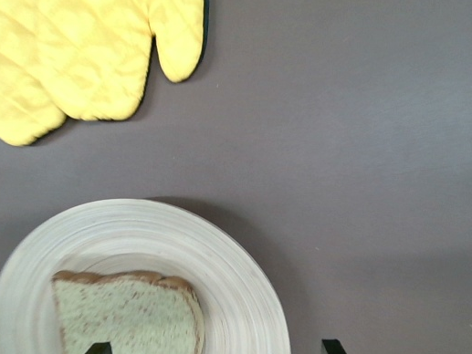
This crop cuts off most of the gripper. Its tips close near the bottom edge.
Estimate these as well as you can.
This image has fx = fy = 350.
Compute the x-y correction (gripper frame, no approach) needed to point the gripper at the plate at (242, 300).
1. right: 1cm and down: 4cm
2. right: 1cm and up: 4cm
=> 1.
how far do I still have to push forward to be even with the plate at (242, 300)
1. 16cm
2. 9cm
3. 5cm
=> 1.
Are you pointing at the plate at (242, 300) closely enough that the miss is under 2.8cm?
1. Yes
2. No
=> 2.
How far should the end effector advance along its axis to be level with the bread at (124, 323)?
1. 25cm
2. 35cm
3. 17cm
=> 3.
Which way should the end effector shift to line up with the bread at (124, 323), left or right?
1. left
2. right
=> 1.
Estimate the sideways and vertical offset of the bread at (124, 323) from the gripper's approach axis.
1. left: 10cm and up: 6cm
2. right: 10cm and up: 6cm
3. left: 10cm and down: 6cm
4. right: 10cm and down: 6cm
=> 3.
